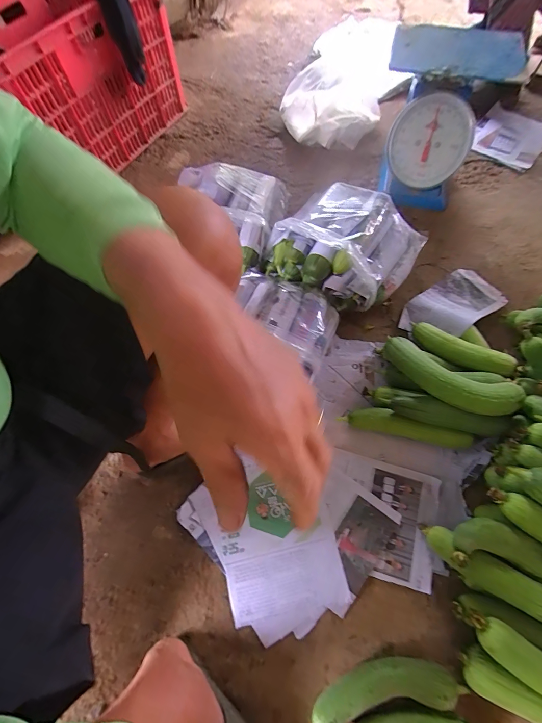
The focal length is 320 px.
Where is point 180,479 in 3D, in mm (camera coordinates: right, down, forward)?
(-177, 232, 629)

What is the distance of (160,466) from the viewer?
2.104ft

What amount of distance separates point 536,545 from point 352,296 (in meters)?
0.527

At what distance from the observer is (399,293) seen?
2.630ft

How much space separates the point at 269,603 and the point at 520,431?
0.520m

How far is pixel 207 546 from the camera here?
1.898 ft

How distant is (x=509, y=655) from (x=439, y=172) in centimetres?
102.3

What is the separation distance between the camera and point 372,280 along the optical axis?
67.9cm

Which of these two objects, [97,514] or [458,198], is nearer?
[97,514]

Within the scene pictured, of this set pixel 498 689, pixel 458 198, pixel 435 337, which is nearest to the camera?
pixel 498 689

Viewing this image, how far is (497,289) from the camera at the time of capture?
2.596 ft

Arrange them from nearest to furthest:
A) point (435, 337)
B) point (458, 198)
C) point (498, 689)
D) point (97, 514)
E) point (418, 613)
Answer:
point (498, 689), point (418, 613), point (97, 514), point (435, 337), point (458, 198)

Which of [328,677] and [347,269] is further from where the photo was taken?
[347,269]

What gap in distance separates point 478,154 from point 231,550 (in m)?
1.296

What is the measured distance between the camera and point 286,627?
1.693ft

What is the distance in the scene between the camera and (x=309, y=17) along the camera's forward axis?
1626 millimetres

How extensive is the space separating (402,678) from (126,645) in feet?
1.435

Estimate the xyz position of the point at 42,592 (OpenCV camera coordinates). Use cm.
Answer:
(-22.1, 22.3, 30.8)

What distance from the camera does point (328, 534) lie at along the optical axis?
572 millimetres

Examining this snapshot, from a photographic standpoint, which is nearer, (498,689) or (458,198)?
(498,689)

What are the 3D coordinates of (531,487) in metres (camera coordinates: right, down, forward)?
(0.394, 0.191, 0.475)

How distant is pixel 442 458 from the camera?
2.015 feet

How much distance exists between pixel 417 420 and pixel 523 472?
0.565 ft
